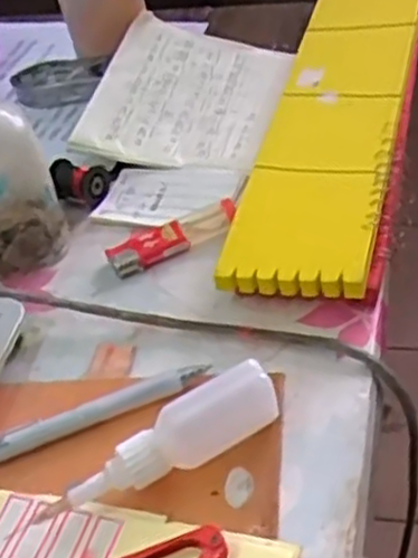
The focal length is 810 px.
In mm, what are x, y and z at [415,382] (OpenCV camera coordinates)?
(317, 160, 1215)

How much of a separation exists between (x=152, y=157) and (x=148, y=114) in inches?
1.58

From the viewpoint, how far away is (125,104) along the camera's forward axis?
58.1 cm

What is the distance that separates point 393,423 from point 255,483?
845mm

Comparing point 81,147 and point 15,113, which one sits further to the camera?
point 81,147

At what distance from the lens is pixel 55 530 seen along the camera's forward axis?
1.163 feet

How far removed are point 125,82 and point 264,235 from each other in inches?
8.43

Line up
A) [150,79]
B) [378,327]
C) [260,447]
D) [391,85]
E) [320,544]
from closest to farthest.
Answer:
[320,544] < [260,447] < [378,327] < [391,85] < [150,79]

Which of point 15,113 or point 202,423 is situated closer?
point 202,423

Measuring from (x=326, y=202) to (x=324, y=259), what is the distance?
0.050 m

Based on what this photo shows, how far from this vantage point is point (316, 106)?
51.9cm

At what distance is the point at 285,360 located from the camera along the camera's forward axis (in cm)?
40.9

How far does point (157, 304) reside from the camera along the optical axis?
17.89 inches

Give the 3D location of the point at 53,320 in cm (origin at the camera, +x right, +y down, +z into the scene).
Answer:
(-8.7, 2.3, 46.1)

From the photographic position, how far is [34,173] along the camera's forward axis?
46.8 cm

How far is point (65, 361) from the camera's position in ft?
1.451

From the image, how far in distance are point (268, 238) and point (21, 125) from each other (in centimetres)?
15.6

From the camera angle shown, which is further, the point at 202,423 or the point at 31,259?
the point at 31,259

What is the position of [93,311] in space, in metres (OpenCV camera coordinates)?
(-0.063, 0.018, 0.446)

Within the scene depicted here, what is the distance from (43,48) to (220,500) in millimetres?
477

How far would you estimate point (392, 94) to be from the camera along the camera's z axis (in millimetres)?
512

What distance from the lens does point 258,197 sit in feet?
1.525

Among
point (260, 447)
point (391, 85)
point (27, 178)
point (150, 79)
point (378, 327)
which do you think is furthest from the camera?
point (150, 79)
